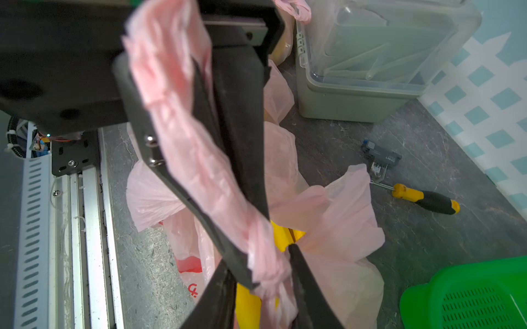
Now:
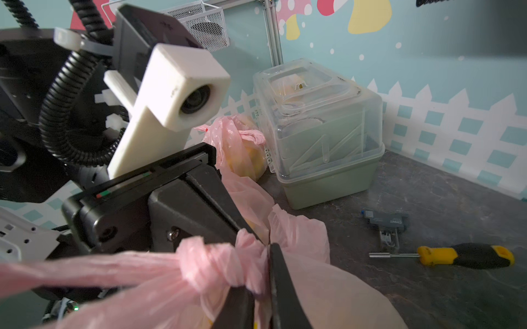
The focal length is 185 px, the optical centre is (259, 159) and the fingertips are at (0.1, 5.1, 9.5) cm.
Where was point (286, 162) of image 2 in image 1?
[327, 60]
